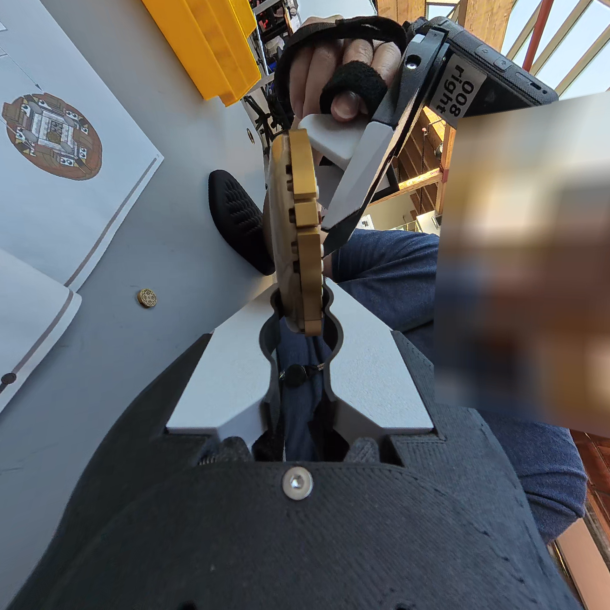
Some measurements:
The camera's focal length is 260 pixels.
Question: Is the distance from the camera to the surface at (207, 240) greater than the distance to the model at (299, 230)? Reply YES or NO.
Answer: YES.

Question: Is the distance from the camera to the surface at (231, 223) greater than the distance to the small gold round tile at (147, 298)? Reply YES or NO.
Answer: YES.

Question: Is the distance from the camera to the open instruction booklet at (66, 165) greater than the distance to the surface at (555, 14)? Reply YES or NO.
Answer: NO.

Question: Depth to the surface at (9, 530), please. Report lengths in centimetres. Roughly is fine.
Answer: Its depth is about 11 centimetres.

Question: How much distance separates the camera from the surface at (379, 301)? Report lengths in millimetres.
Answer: 409 millimetres, roughly.

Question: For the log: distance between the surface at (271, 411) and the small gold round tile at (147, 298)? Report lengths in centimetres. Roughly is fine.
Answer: I'd say 18 centimetres.

